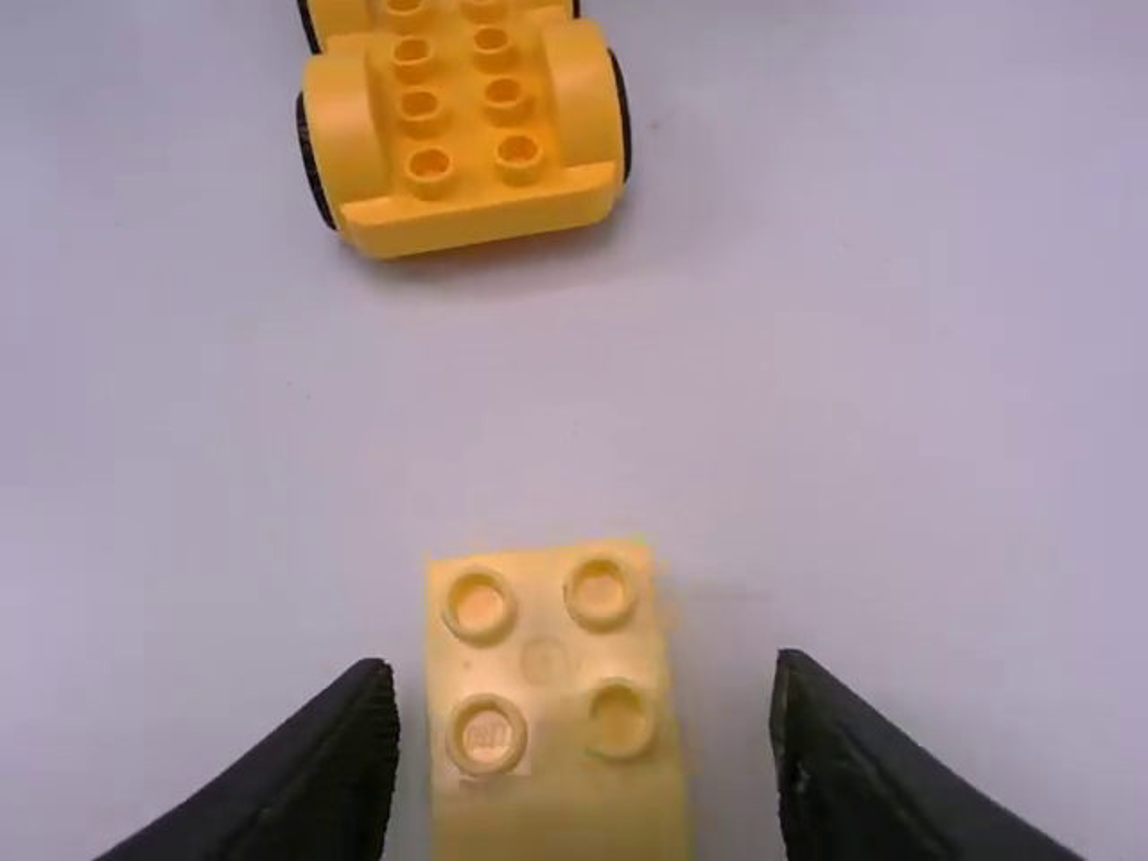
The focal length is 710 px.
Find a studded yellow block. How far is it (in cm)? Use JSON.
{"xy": [556, 754], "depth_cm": 8.6}
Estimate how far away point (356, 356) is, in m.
0.135
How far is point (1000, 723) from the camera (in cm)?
10.5
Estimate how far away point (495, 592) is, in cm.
9.3
